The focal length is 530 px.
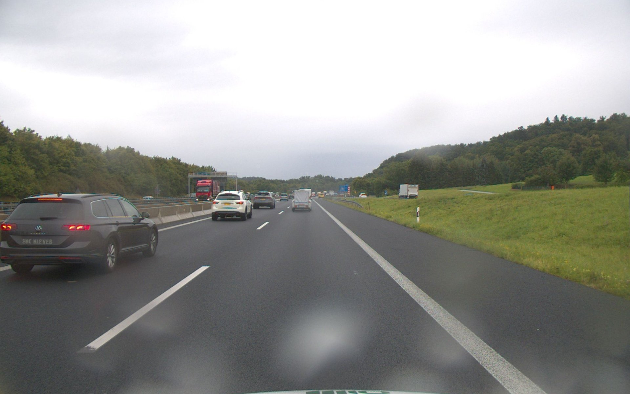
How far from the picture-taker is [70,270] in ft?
28.4

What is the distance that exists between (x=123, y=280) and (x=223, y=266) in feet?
7.54

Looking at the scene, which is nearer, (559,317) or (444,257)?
(559,317)

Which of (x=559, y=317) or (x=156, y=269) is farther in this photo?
(x=156, y=269)

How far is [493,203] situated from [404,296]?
1063 inches

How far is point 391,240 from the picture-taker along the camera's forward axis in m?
18.2

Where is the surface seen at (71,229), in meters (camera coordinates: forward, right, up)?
(8.55, -4.02, -0.55)

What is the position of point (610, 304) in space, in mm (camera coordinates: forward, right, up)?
(7654, 4197, -1530)

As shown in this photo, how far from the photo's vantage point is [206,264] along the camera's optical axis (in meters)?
11.6

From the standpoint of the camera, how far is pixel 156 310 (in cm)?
686

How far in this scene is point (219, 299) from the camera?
7732mm

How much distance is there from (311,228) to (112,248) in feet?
47.5

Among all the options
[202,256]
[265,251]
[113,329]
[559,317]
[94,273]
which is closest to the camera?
[113,329]

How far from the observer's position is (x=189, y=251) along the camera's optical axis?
1443 cm

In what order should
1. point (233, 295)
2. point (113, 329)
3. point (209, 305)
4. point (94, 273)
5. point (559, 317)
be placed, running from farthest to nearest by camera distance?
point (94, 273), point (233, 295), point (209, 305), point (559, 317), point (113, 329)

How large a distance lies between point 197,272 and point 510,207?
21898 millimetres

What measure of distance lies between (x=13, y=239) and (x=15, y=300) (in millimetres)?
1224

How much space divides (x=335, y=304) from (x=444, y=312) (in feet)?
4.99

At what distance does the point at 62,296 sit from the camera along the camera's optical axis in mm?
8145

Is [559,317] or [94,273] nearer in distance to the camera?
[559,317]

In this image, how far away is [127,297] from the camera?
771 cm

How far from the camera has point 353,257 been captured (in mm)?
13078

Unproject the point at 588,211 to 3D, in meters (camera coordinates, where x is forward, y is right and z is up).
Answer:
(20.79, 10.52, -0.68)
